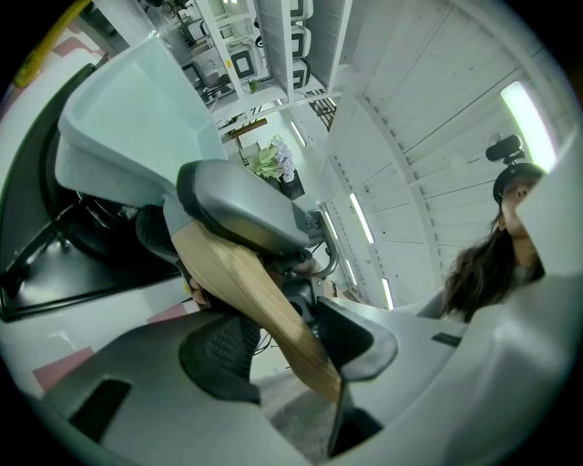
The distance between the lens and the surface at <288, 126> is 405.9 cm.
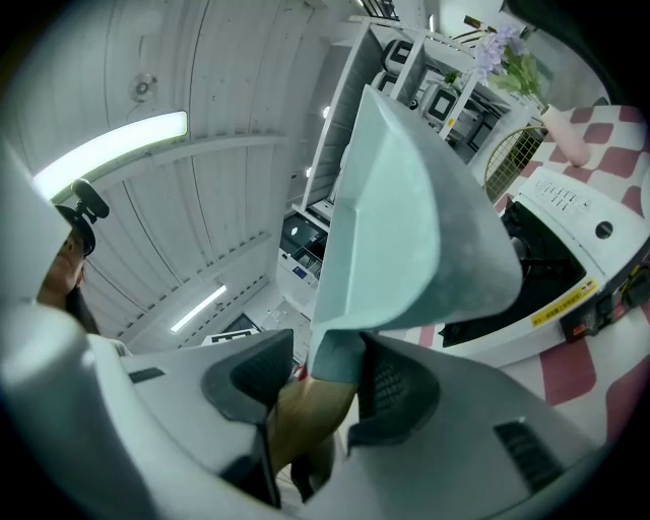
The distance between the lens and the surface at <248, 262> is 325.4 cm.
